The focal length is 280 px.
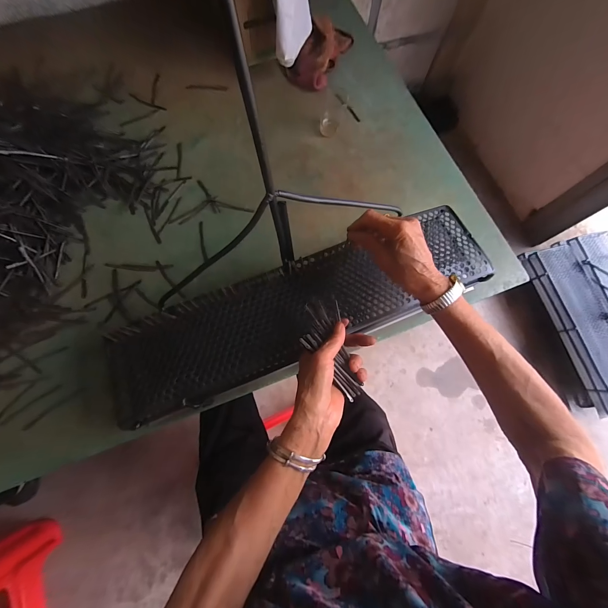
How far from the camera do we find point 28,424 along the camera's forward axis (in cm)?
46.1

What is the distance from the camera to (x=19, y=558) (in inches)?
32.25

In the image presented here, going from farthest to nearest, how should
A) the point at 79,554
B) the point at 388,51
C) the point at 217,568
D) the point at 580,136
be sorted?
the point at 388,51 > the point at 580,136 > the point at 79,554 > the point at 217,568

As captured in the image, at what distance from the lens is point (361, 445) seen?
1.620 feet

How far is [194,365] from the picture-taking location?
40.4cm

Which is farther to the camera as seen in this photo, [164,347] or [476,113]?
[476,113]

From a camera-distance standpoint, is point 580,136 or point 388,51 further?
point 388,51

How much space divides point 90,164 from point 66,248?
0.17 metres

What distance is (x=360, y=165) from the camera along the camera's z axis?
614 millimetres

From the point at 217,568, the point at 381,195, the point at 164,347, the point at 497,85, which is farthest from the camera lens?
the point at 497,85

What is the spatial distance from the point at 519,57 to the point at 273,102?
1.29m

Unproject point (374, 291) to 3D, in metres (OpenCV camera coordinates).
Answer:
(0.110, -0.020, 0.432)

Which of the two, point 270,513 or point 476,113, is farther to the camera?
point 476,113

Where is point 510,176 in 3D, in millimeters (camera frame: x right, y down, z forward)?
(1034, -638, 1393)

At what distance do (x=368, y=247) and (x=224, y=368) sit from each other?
0.879 ft

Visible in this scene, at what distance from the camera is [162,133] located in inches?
24.76

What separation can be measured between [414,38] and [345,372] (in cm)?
152.8

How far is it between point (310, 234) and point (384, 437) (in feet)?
1.35

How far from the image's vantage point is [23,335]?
48.9cm

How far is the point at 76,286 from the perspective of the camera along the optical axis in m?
0.52

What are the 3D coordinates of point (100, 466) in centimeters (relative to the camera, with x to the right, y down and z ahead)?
(-68.6, 54.6, 93.6)

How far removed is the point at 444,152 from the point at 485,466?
110.2 centimetres

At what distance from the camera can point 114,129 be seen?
1.967 ft
